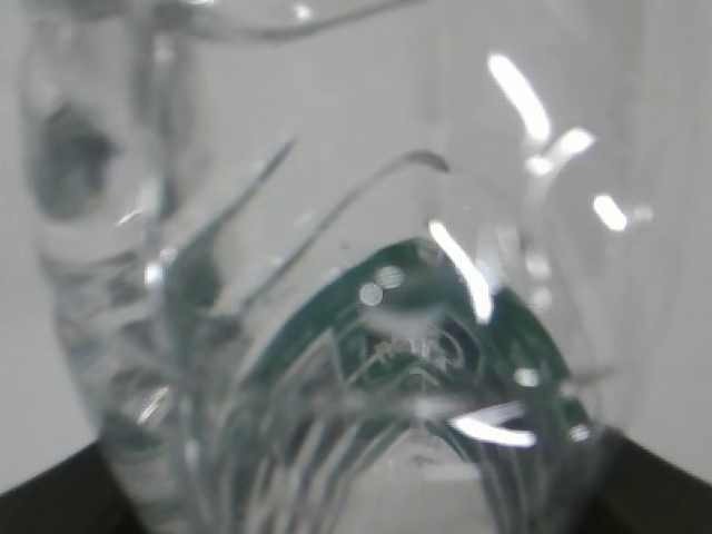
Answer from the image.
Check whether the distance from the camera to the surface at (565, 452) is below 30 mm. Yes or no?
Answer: no
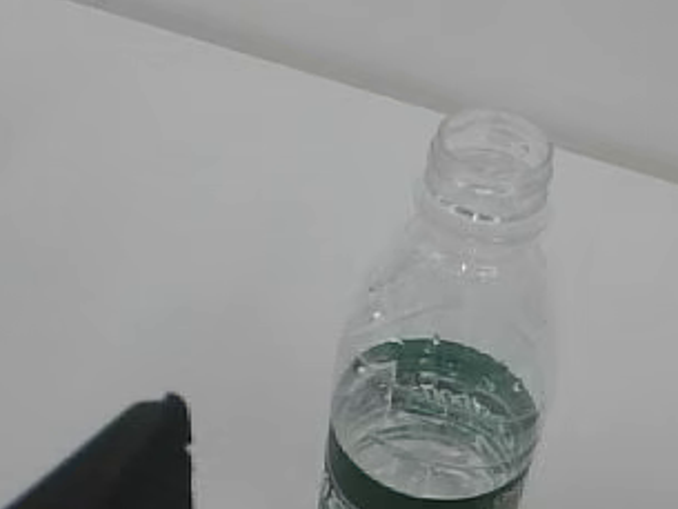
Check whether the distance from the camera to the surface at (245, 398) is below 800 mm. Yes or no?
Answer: yes
